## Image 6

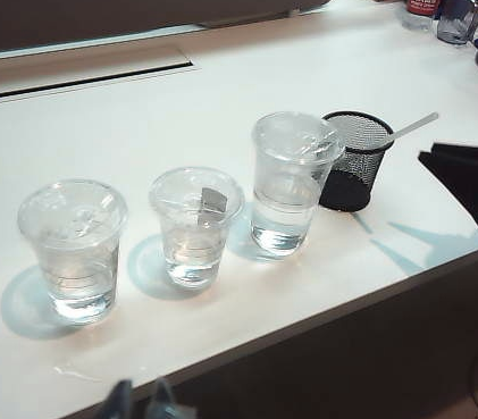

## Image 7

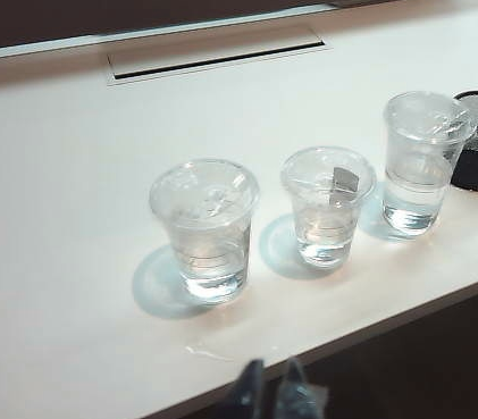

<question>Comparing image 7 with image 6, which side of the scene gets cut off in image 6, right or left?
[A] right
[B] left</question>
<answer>B</answer>
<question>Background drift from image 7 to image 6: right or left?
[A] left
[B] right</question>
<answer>A</answer>
